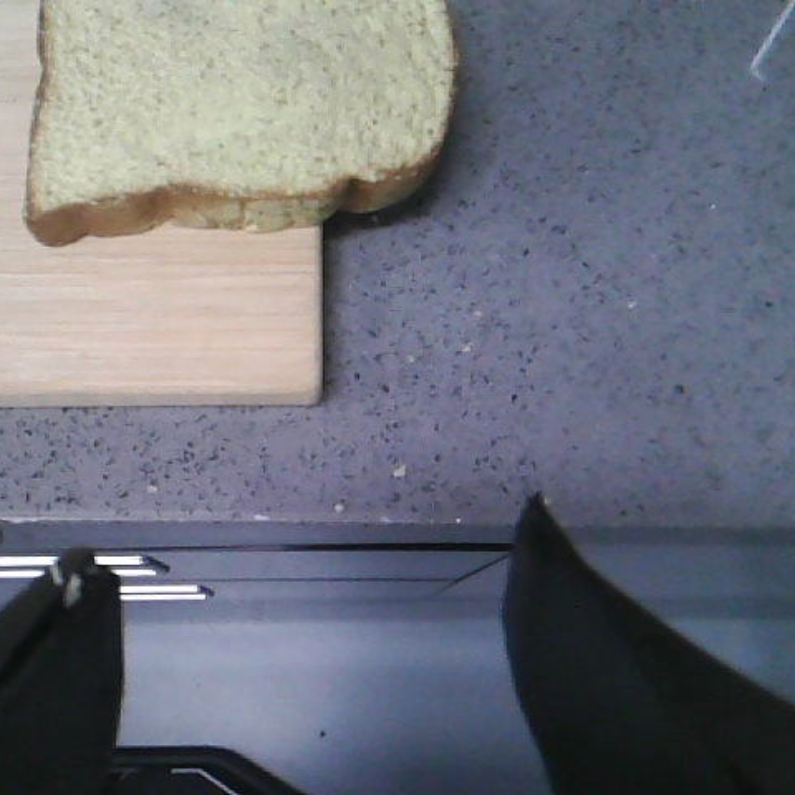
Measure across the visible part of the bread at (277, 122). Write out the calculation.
Actual size: about 13.3 cm
Edges: (33, 122), (446, 122)
Apparent size = 446 - 33 = 413 px
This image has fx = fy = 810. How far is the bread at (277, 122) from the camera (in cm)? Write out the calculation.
Depth = focal length * actual size / apparent size = 810 * 13.3 / 413 = 26.1 cm
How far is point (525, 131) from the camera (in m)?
0.297
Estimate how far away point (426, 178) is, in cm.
29.2
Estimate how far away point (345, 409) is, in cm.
26.5
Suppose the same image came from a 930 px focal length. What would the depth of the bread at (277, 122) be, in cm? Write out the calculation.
Depth = focal length * actual size / apparent size = 930 * 13.3 / 413 = 29.9 cm
